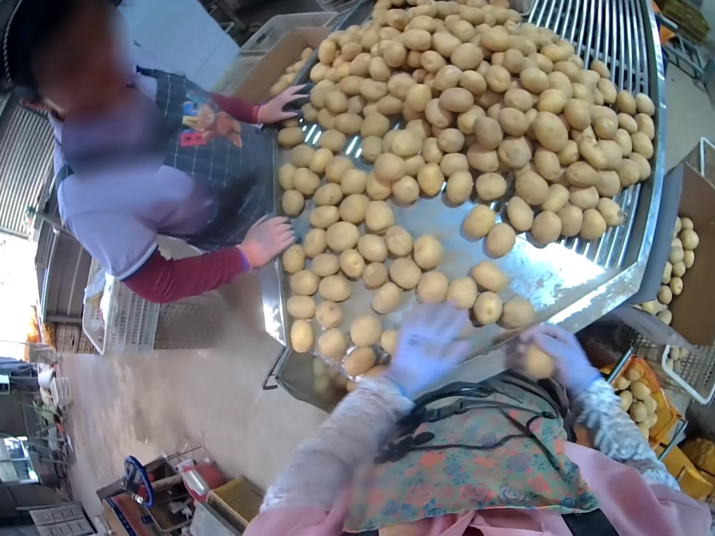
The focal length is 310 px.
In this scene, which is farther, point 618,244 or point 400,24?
point 400,24

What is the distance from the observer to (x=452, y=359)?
471 mm

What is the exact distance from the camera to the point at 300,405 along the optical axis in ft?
4.60

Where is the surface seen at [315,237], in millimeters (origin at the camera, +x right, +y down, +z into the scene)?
(-91, -65, 656)

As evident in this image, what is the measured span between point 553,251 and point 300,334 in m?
0.56

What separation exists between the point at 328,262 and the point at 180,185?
348mm

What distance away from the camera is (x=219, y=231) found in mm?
647

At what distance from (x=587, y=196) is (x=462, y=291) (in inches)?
12.61

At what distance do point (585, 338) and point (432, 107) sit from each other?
1.19m

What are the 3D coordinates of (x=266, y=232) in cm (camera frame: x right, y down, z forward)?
(-20.3, -7.9, 65.6)

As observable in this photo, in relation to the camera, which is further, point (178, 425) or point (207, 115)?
point (178, 425)

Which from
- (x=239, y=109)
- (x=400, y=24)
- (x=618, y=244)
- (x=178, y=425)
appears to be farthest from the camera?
(x=178, y=425)

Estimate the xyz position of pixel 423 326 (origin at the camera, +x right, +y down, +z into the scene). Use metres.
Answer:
(0.110, 0.098, 0.500)

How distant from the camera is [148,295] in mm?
479

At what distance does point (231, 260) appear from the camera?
0.64 metres

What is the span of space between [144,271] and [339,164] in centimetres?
47.7

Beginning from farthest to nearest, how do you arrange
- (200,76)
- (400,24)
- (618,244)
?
(200,76) > (400,24) > (618,244)

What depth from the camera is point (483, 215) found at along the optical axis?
1.731 ft

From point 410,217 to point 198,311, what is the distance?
1.33m

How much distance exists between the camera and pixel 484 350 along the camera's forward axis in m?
0.51

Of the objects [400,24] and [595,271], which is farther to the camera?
[400,24]

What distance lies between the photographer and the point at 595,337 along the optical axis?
0.99m

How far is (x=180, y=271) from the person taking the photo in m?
0.53
